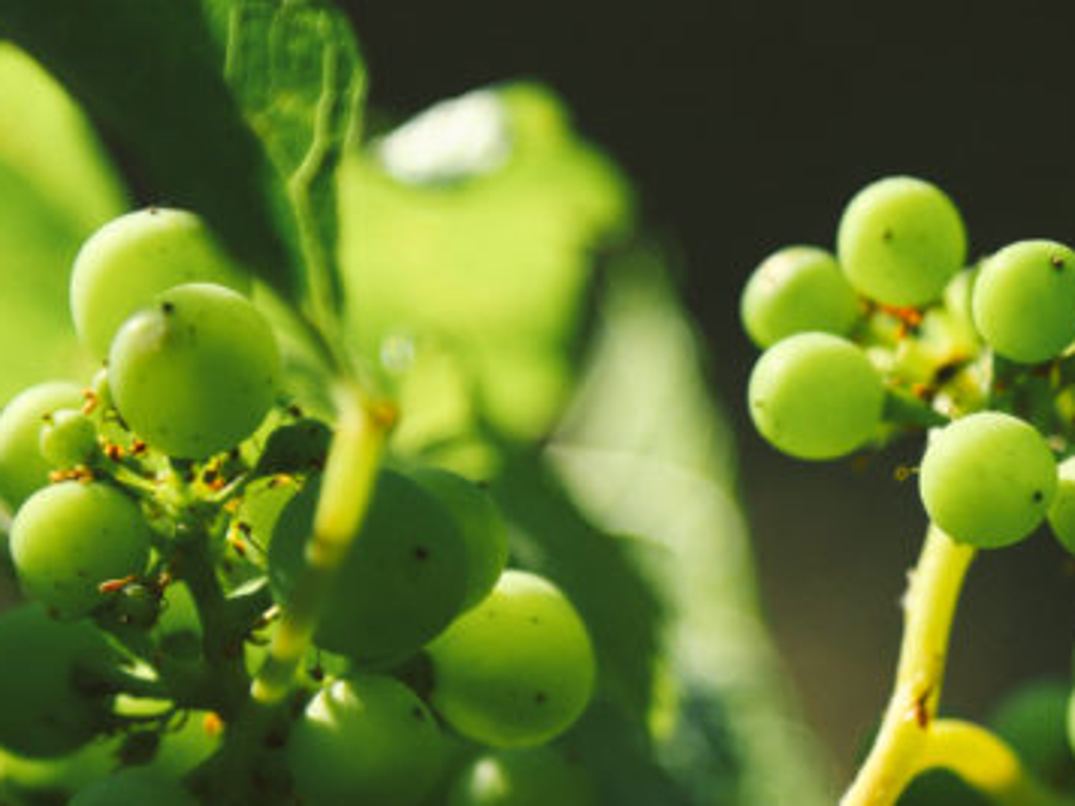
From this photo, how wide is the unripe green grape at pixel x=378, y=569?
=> Roughly 1.1 centimetres.
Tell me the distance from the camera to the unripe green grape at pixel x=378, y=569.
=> 19.2 centimetres from the camera.
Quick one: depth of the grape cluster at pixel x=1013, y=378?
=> Looks like 21.8 centimetres.
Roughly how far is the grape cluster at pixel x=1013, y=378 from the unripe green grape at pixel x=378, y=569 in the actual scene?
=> Around 4.7 centimetres.
